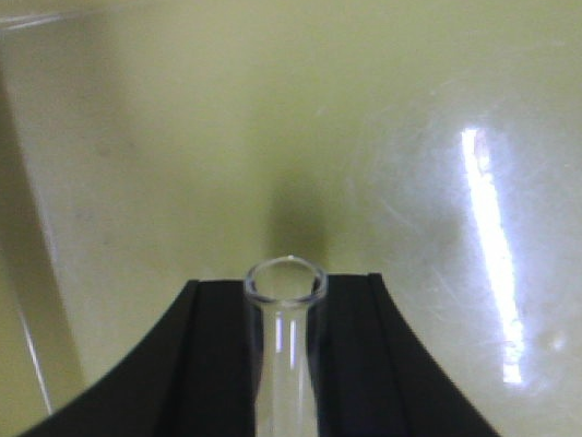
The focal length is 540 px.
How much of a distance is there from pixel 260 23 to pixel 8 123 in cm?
7.4

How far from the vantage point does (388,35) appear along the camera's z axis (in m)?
0.141

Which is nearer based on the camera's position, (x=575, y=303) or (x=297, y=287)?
(x=297, y=287)

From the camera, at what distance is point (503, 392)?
0.165 metres

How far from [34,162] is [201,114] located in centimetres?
4.9

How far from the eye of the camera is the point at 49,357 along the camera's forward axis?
15.7 cm

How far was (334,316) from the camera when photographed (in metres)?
0.096

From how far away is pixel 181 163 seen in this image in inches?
5.93

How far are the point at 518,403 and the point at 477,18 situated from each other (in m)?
0.112

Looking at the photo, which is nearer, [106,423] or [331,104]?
[106,423]

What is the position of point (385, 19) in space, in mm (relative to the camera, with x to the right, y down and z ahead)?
(25, -53, 140)

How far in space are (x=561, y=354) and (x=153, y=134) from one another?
0.133 m

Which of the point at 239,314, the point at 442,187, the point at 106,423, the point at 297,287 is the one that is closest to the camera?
the point at 106,423

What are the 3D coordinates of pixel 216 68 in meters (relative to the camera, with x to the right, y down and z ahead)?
(-0.020, -0.041, 0.144)

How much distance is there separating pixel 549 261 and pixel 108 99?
0.132 m

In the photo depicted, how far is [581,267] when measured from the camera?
0.156m

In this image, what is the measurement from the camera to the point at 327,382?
0.280ft

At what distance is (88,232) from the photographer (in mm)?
155

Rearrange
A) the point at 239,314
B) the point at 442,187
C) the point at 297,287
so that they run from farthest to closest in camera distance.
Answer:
1. the point at 442,187
2. the point at 297,287
3. the point at 239,314

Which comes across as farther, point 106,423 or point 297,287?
point 297,287

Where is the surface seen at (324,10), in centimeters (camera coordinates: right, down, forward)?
(0.9, -5.5, 14.0)

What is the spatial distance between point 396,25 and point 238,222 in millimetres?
69

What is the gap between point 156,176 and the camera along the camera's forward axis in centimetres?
15.2
